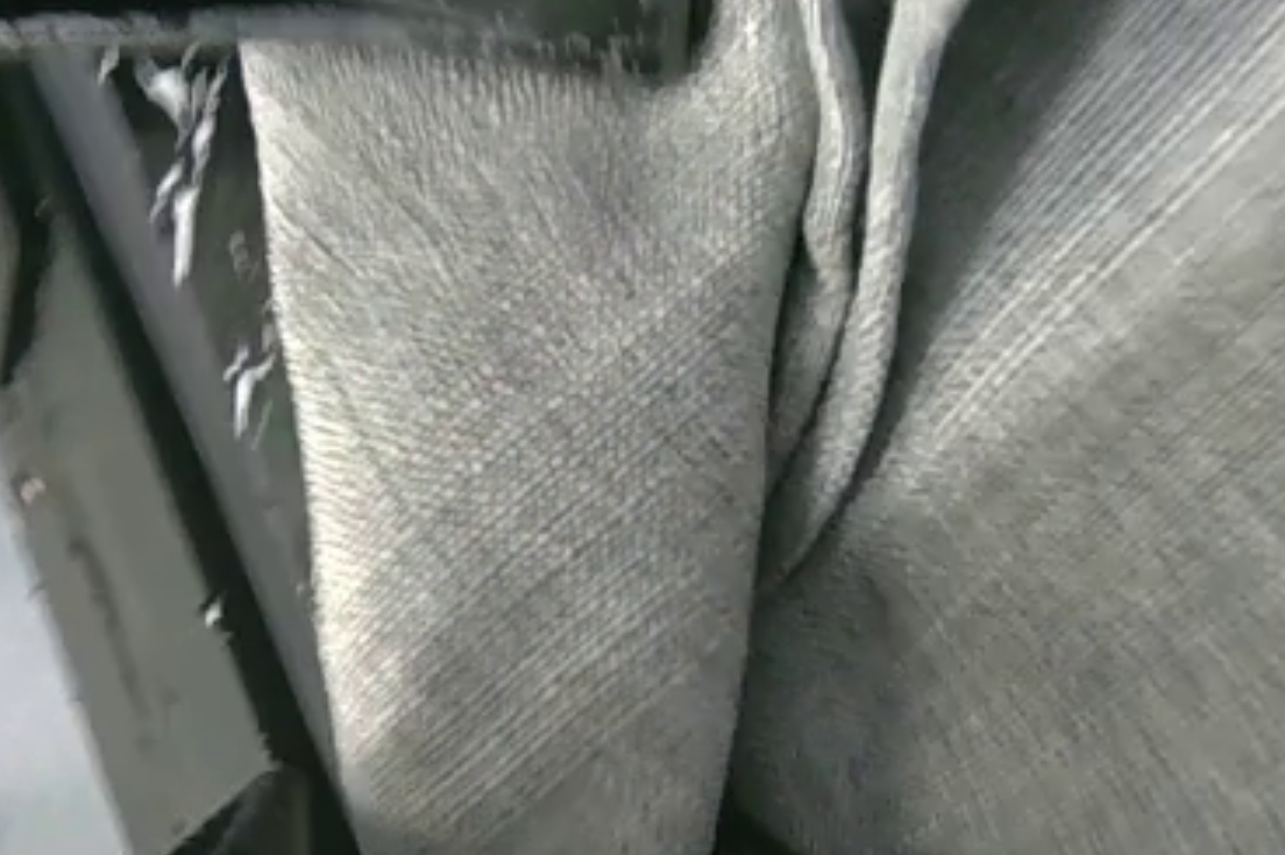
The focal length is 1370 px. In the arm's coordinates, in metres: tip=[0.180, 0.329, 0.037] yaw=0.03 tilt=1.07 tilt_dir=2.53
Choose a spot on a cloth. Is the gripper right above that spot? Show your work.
Cloth: at (996, 427)
Spot straight below the gripper: (659, 756)
Error right in the picture ≈ 0.043 m
Error up in the picture ≈ 0.046 m
Picture right, in the arm's axes = (cos(yaw), sin(yaw)) = (cos(0.03), sin(0.03)) = (1.000, 0.030)
Picture up, in the arm's axes = (-sin(yaw), cos(yaw)) = (-0.030, 1.000)
Move = error right × picture right + error up × picture up = 0.043 × (1.000, 0.030) + 0.046 × (-0.030, 1.000) = (0.042, 0.047) m
New position = tip + move = (0.180, 0.329) + (0.042, 0.047) = (0.222, 0.376) m
Length of the move = √(0.042² + 0.047²) = 0.063 m
Lined up (within 0.02 m)? 0.063 ≥ 0.02, so no
